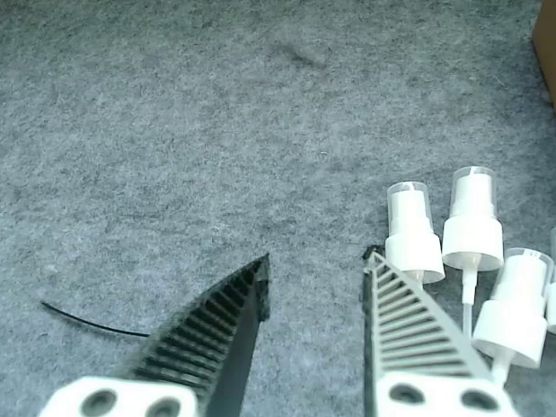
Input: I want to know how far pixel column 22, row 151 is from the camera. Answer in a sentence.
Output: It's about 25.0 cm away.
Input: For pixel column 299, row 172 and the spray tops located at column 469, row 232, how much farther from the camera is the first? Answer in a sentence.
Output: The gap is 4.6 cm.
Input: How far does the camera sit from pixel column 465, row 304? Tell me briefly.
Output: About 15.9 cm from the camera.
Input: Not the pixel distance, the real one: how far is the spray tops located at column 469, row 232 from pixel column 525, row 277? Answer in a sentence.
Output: That's roughly 2.6 cm.
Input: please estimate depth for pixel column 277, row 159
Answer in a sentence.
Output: Its depth is about 21.4 cm.
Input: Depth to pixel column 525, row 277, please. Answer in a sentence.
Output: Pixel column 525, row 277 sits about 15.5 cm away.
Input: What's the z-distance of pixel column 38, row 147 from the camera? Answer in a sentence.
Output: The depth is 24.8 cm.
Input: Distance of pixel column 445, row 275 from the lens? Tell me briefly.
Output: 17.4 cm.
